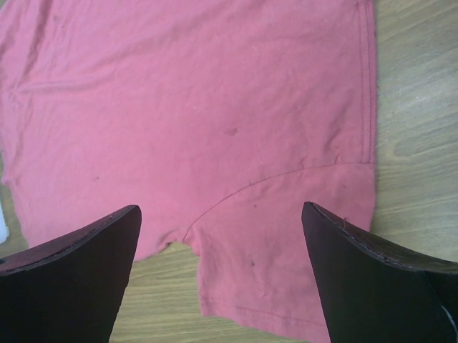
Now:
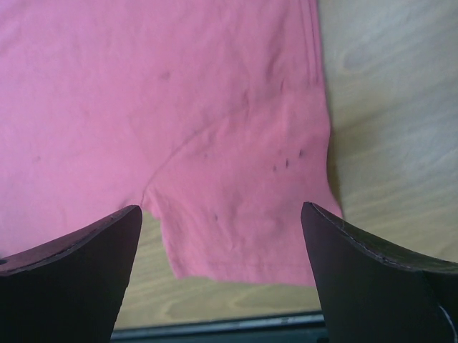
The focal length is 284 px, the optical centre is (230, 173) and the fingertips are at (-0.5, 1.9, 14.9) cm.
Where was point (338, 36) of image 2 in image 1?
[391, 127]
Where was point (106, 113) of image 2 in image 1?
[171, 152]
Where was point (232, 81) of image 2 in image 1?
[293, 147]
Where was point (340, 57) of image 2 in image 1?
[391, 145]
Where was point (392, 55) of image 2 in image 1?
[439, 150]
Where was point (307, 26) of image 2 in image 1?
[366, 115]
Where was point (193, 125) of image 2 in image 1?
[249, 177]
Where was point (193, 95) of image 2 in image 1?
[254, 152]
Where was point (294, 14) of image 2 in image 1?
[356, 104]
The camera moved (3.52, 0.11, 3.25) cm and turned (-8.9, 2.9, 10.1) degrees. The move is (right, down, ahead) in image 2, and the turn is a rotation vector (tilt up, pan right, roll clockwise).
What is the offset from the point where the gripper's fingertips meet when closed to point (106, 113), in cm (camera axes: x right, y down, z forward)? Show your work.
Same point in image 1: (171, 152)
Lens distortion: small
Without the rotation = (171, 152) rotated by (8.9, -2.9, -10.1) degrees = (148, 119)
Disparity in x = 148 − 106 = 42 px
Pixels from centre = 148 − 230 = -82 px
Depth = (focal length × move right − pixels from centre × move ahead) ÷ disparity = (284 × 3.52 − (-82) × 3.25) ÷ 42 = (999.68 − (-266.5)) ÷ 42 = 1266.18 ÷ 42 = 30.1 cm
Right of the camera = (x − centre x) × depth ÷ focal length = (106 − 230) × 30.1 ÷ 284 = -13.1 cm
Down from the camera = (y − centre y) × depth ÷ focal length = (113 − 173) × 30.1 ÷ 284 = -6.4 cm
From the fingertips = (right, down, depth) − fingertips = (-13.1, -6.4, 30.1) − (-0.5, 1.9, 14.9) = (-12.6, -8.3, 15.2) cm
Is that point where the fingertips would close? no
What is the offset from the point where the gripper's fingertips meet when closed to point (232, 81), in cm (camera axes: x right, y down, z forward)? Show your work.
Same point in image 1: (293, 147)
Lens distortion: small
Without the rotation = (293, 147) rotated by (8.9, -2.9, -10.1) degrees = (270, 92)
Disparity in x = 270 − 232 = 38 px
Pixels from centre = 270 − 230 = 40 px
Depth = (focal length × move right − pixels from centre × move ahead) ÷ disparity = (284 × 3.52 − 40 × 3.25) ÷ 38 = (999.68 − 130) ÷ 38 = 869.68 ÷ 38 = 22.9 cm
Right of the camera = (x − centre x) × depth ÷ focal length = (232 − 230) × 22.9 ÷ 284 = 0.2 cm
Down from the camera = (y − centre y) × depth ÷ focal length = (81 − 173) × 22.9 ÷ 284 = -7.4 cm
From the fingertips = (right, down, depth) − fingertips = (0.2, -7.4, 22.9) − (-0.5, 1.9, 14.9) = (0.7, -9.3, 8.0) cm
Is that point where the fingertips would close? no
